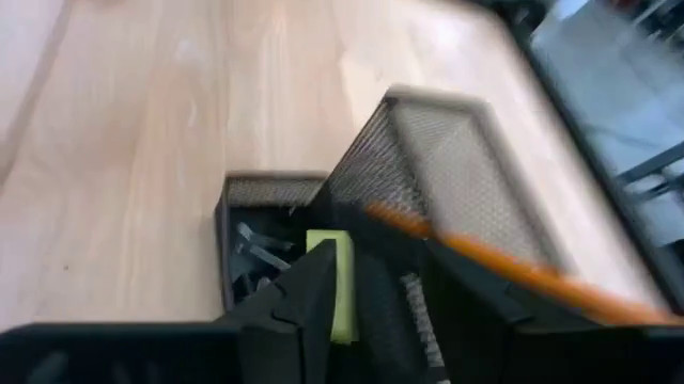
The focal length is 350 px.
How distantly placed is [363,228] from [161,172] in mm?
119

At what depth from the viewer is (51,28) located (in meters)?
0.202

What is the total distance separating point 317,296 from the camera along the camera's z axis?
0.071 meters

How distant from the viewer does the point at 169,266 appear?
0.542 feet

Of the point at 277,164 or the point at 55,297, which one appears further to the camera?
the point at 277,164

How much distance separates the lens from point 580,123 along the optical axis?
0.423 metres

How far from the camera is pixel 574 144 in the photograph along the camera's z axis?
1.383ft

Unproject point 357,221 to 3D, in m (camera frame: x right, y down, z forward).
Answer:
(0.006, 0.012, 0.145)

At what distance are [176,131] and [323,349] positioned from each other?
6.69 inches

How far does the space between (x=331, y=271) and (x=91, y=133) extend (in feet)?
0.547

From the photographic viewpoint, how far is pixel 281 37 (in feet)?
0.944

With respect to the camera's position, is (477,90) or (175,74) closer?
(175,74)

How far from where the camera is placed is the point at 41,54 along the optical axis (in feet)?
0.627

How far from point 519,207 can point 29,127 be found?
227mm

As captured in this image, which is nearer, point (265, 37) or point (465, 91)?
point (265, 37)

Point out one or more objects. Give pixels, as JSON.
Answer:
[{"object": "black mesh organizer", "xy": [428, 160]}]

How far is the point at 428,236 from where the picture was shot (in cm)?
11.3

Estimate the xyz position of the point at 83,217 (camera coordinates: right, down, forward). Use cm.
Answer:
(-12.1, 1.1, 16.0)
